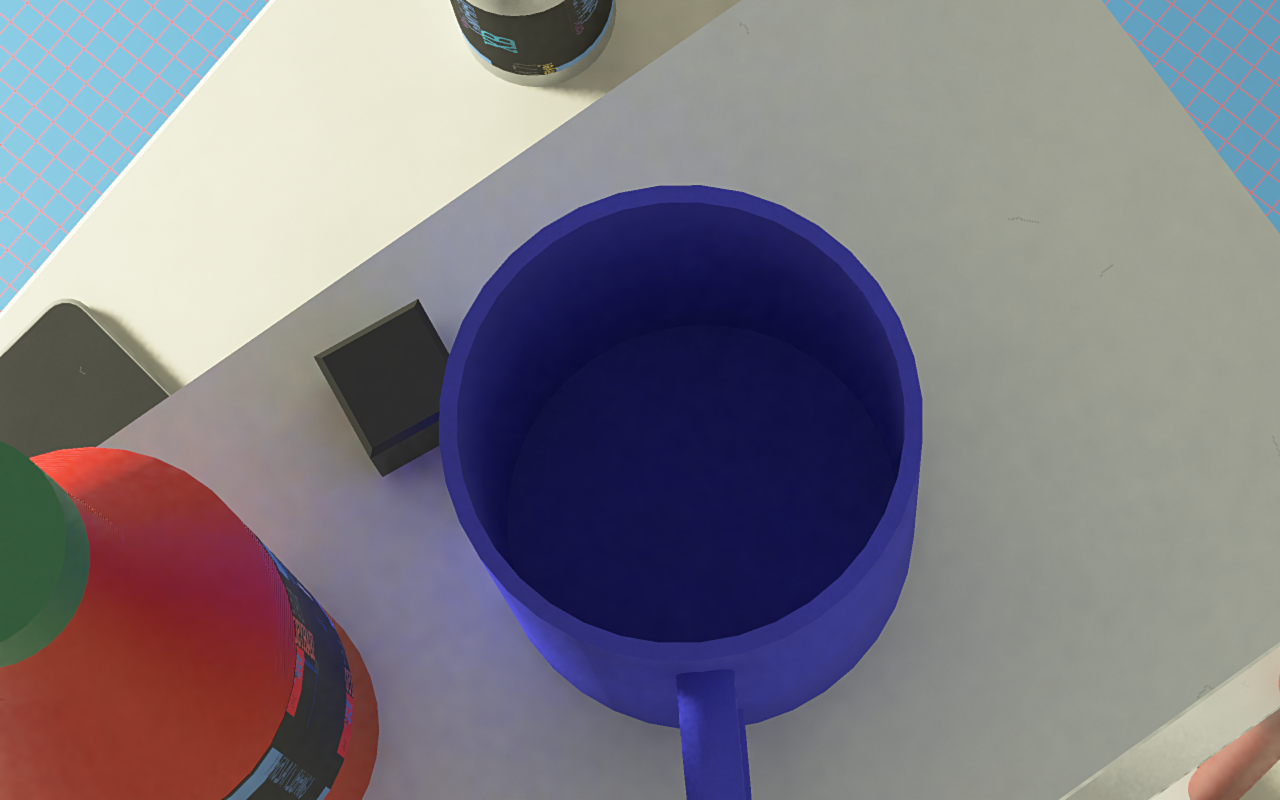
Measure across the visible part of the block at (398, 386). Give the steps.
Real span ≈ 2.7 cm
Edges: (366, 328), (432, 448)
Apparent span = √((432 − 366)² + (448 − 328)²) = 137 px
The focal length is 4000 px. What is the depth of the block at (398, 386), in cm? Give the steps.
Distance = focal length × real span / apparent span = 4000 × 2.7 / 137 = 78.8 cm
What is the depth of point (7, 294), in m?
2.092
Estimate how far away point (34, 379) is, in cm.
138.6
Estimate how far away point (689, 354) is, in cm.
76.8
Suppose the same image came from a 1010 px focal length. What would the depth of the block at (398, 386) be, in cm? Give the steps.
Distance = focal length × real span / apparent span = 1010 × 2.7 / 137 = 19.9 cm
